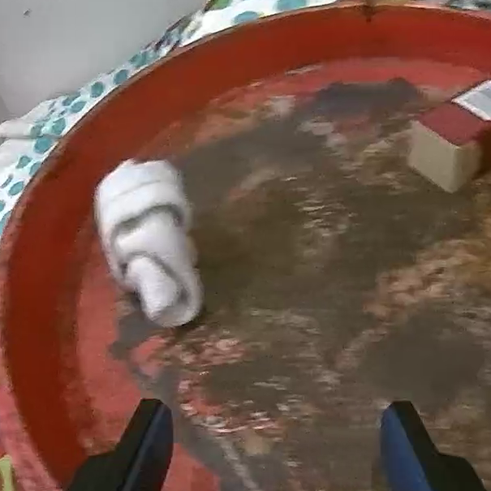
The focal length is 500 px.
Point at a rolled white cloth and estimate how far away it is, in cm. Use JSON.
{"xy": [148, 235], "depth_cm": 17.8}
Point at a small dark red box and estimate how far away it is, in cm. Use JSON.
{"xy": [475, 126], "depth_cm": 20.2}
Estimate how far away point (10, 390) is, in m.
0.146
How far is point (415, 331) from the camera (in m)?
0.180
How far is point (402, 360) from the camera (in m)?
0.174
